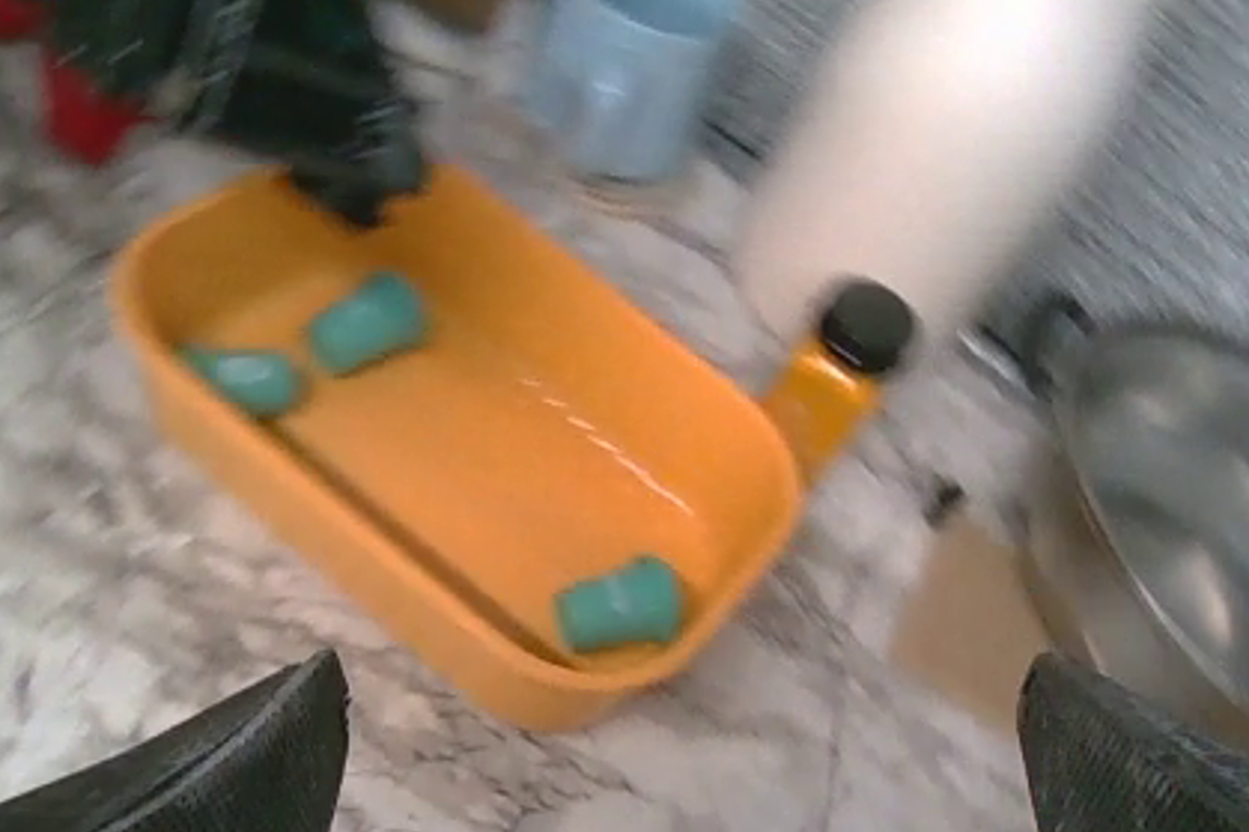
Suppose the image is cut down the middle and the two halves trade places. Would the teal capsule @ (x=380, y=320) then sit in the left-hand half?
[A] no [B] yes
A
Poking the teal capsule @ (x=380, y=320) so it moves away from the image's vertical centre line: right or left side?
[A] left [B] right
B
